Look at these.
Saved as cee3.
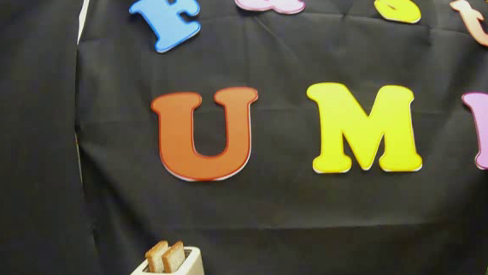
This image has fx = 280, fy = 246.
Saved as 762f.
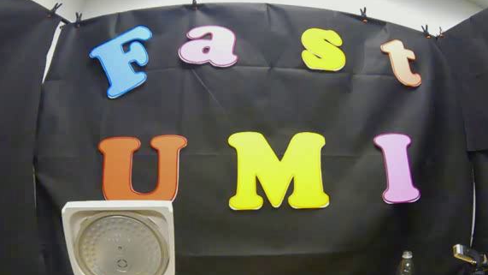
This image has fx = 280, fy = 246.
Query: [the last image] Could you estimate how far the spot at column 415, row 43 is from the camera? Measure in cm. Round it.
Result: Approximately 121 centimeters
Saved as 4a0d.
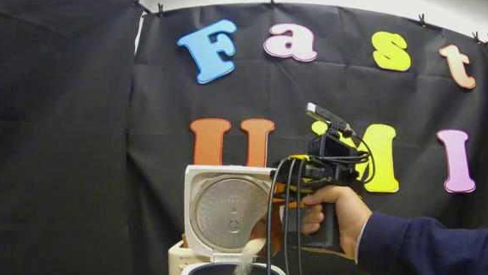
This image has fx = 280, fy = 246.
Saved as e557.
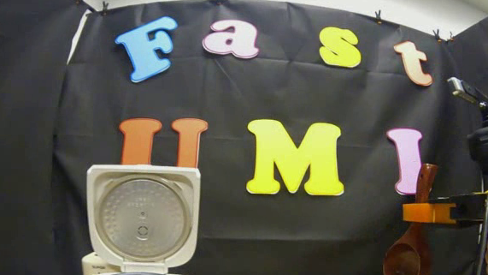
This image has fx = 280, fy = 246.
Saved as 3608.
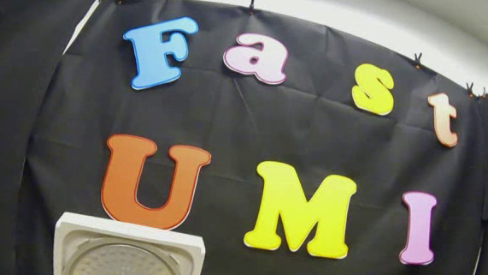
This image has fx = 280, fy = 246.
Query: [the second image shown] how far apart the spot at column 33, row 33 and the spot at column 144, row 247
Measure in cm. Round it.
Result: Approximately 113 centimeters
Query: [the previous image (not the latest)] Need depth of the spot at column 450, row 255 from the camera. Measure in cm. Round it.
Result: Approximately 86 centimeters
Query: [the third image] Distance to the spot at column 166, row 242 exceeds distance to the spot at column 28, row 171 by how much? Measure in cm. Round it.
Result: Approximately 34 centimeters
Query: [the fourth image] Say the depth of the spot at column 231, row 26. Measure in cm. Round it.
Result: Approximately 117 centimeters
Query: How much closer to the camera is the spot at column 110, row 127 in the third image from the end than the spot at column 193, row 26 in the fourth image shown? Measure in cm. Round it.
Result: 17 centimeters
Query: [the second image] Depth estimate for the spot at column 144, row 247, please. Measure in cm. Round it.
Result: Approximately 48 centimeters
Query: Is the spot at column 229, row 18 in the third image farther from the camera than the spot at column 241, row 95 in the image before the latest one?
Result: Yep
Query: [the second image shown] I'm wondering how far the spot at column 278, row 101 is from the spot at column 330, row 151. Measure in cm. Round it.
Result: Approximately 29 centimeters
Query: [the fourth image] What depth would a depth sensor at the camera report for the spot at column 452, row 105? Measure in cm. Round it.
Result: Approximately 109 centimeters
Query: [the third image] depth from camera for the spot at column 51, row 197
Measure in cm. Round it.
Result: Approximately 69 centimeters
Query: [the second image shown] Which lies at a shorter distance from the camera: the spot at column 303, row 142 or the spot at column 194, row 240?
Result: The spot at column 194, row 240
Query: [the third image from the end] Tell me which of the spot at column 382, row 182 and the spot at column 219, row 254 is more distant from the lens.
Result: The spot at column 382, row 182
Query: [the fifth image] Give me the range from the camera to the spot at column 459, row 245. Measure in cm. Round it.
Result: Approximately 86 centimeters
